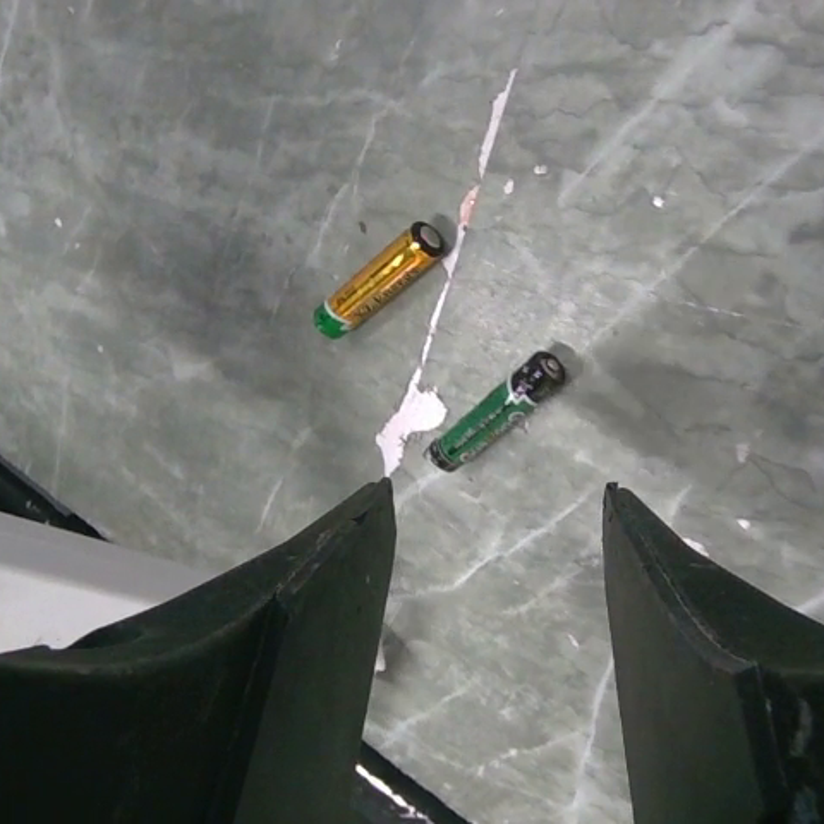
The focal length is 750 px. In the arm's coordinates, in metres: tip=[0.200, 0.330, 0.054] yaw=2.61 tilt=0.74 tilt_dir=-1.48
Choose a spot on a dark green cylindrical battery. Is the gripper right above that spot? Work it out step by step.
Dark green cylindrical battery: at (496, 411)
Spot straight below the gripper: (582, 439)
Gap right in the image ≈ -0.018 m
Gap up in the image ≈ 0.008 m
Image right, in the arm's axes = (cos(yaw), sin(yaw)) = (cos(2.61), sin(2.61)) = (-0.862, 0.507)
Image up, in the arm's axes = (-sin(yaw), cos(yaw)) = (-0.507, -0.862)
Move = gap right × image right + gap up × image up = -0.018 × (-0.862, 0.507) + 0.008 × (-0.507, -0.862) = (0.011, -0.016) m
Target = tip + move = (0.200, 0.330) + (0.011, -0.016) = (0.211, 0.314) m
Length of the move = √(0.011² + (-0.016)²) = 0.019 m
Lined up (within 0.02 m)? 0.019 < 0.02, so yes
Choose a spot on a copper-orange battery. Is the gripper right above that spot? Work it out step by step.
Copper-orange battery: at (378, 280)
Spot straight below the gripper: (582, 439)
Gap right in the image ≈ -0.052 m
Gap up in the image ≈ 0.038 m
Image right, in the arm's axes = (cos(yaw), sin(yaw)) = (cos(2.61), sin(2.61)) = (-0.862, 0.507)
Image up, in the arm's axes = (-sin(yaw), cos(yaw)) = (-0.507, -0.862)
Move = gap right × image right + gap up × image up = -0.052 × (-0.862, 0.507) + 0.038 × (-0.507, -0.862) = (0.026, -0.059) m
Target = tip + move = (0.200, 0.330) + (0.026, -0.059) = (0.226, 0.271) m
Length of the move = √(0.026² + (-0.059)²) = 0.064 m
Lined up (within 0.02 m)? 0.064 ≥ 0.02, so no
